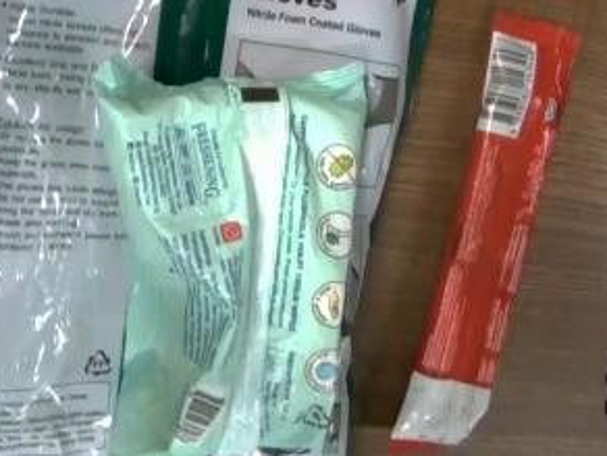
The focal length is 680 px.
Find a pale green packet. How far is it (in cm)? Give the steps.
Position in the image: (235, 148)
Opposite edges: (231, 80), (231, 454)
Size in the image = 454 − 80 = 374 px
Actual size ≈ 10.9 cm
Distance from the camera = focal length × actual size ÷ size in the image = 680 × 10.9 ÷ 374 = 19.8 cm
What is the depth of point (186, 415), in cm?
18.0
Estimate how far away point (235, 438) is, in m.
0.194
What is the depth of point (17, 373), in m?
0.198
